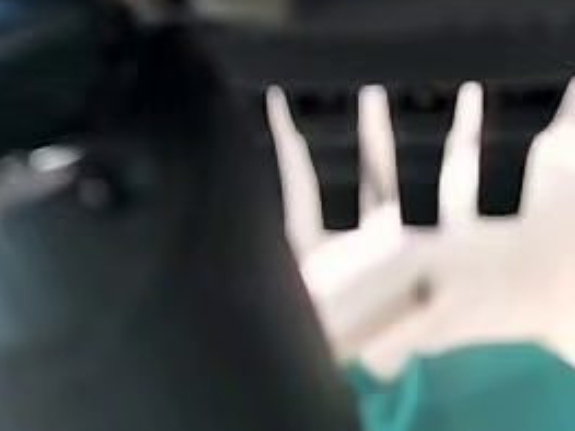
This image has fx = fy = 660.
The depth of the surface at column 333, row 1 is 52 mm.
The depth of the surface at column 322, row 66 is 75 mm.
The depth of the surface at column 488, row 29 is 66 mm.
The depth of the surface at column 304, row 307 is 77 mm.
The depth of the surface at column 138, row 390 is 66 mm.
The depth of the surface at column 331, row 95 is 104 mm.
